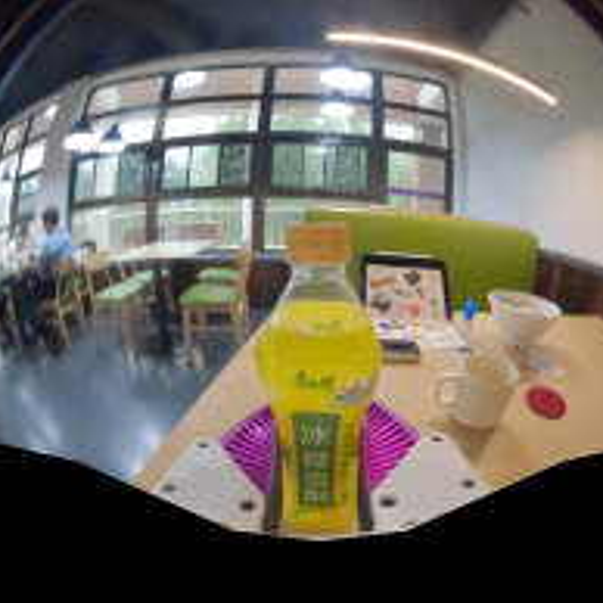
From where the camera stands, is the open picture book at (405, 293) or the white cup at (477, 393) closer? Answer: the white cup
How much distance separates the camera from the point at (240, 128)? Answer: 8.8 feet
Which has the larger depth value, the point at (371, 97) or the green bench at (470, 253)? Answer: the point at (371, 97)
